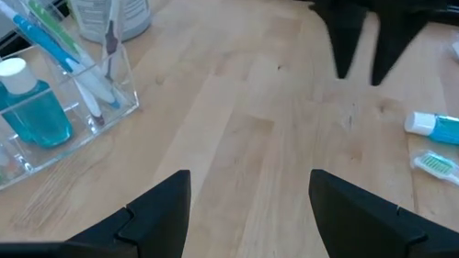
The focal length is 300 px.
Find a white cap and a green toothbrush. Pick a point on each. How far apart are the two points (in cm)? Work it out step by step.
White cap: at (13, 71), depth ≈ 22.6 cm
Green toothbrush: at (430, 162), depth ≈ 27.4 cm
Difference across the image ≈ 36.2 cm
Depth difference = 27.4 − 22.6 = 4.8 cm
Distance = √(difference across the image² + depth difference²) = √(36.2² + 4.8²) = 36.5 cm
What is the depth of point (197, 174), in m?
0.28
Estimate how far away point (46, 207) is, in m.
0.26
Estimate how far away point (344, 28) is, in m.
0.29
